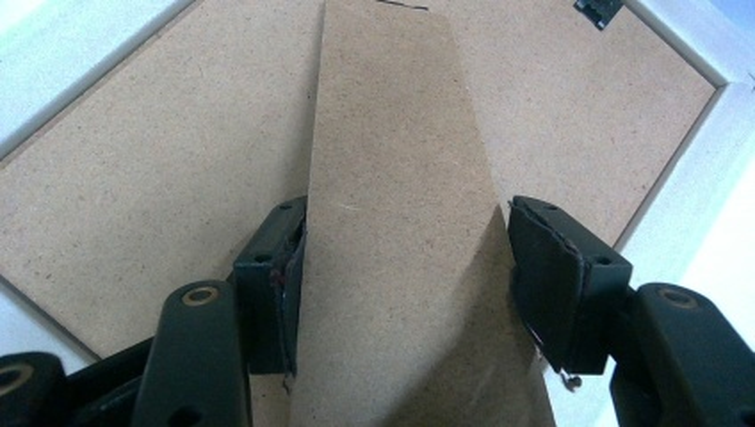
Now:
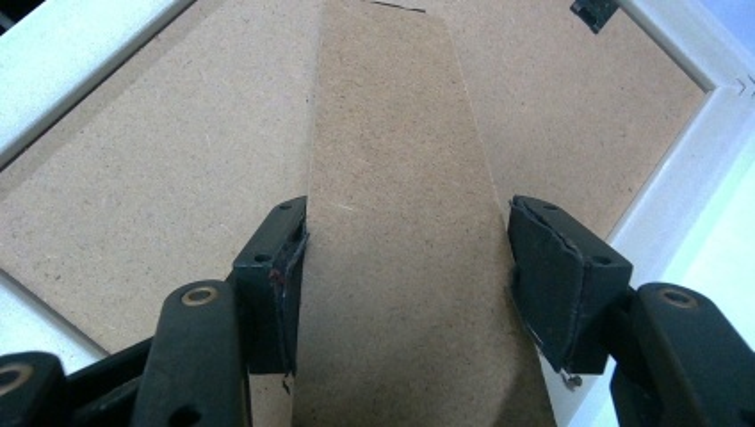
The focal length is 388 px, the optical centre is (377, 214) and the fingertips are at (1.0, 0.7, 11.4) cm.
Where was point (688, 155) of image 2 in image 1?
[702, 151]
